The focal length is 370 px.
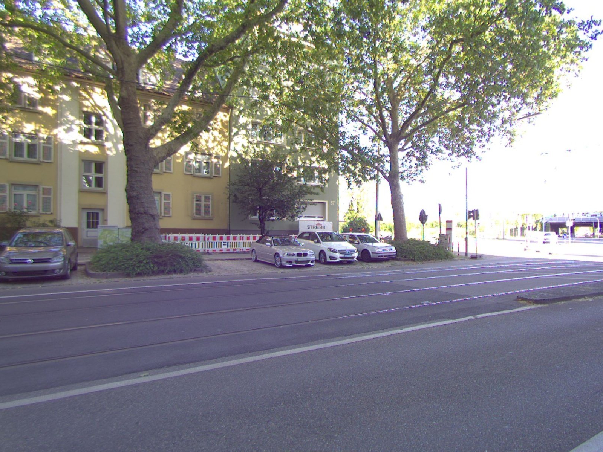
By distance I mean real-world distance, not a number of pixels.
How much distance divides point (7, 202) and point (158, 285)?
1825cm

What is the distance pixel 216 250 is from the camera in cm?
2194

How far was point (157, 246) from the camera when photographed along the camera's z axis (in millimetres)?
14046

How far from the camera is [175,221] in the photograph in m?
26.5

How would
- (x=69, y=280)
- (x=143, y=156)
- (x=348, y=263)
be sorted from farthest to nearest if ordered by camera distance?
(x=348, y=263), (x=143, y=156), (x=69, y=280)

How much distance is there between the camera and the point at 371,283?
977 cm

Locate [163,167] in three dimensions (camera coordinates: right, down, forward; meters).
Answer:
(-9.43, -3.89, 26.08)

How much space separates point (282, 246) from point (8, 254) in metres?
9.08

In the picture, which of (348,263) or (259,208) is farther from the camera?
(259,208)

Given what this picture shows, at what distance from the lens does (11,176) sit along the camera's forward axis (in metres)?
22.1

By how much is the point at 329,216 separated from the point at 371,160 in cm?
1020

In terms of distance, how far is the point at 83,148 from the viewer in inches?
933

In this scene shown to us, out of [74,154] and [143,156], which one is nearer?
[143,156]

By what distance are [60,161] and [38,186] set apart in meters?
1.83

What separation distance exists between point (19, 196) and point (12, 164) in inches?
68.8

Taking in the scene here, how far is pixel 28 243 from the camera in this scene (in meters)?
11.6

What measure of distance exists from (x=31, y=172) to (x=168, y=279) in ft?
57.2

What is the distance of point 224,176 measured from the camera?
28277mm

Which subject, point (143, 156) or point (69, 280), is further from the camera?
point (143, 156)

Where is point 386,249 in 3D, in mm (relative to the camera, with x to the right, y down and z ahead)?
(4391, 1186, 18846)

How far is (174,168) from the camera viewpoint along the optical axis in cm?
2651

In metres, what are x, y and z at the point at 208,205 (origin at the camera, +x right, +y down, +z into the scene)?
(-6.76, -1.44, 27.73)

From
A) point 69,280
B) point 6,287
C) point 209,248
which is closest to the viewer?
point 6,287
